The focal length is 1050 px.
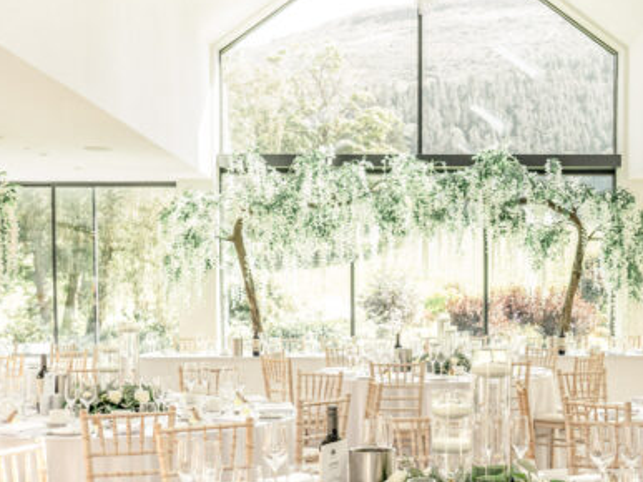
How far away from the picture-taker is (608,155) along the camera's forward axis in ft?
44.2

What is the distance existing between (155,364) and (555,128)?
5962 mm

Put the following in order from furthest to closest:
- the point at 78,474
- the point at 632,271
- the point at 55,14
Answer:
the point at 632,271
the point at 55,14
the point at 78,474

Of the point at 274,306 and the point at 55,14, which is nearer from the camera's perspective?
the point at 55,14

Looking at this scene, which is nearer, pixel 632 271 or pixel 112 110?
pixel 112 110

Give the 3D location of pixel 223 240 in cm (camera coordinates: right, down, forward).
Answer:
(-114, 2, 1283)

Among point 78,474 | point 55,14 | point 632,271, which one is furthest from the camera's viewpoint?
point 632,271

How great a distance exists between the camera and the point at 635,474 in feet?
9.47

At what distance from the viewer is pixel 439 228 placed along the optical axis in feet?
43.1

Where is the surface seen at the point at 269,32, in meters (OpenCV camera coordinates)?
(-0.63, -2.67, 14.27)

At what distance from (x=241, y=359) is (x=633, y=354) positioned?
15.2 ft

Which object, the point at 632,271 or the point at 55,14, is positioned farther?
the point at 632,271

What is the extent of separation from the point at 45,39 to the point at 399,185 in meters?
6.05

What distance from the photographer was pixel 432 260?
44.7 feet

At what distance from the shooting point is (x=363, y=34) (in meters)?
14.1

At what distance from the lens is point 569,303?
1268cm

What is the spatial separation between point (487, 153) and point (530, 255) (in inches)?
53.2

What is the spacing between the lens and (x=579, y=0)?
13455 mm

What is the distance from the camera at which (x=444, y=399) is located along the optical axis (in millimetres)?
3307

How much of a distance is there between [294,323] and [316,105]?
9.26 feet

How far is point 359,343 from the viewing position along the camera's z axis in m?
12.2

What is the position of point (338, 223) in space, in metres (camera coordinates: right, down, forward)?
(0.22, -0.19, 12.94)

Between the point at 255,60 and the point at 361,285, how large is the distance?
10.6 feet
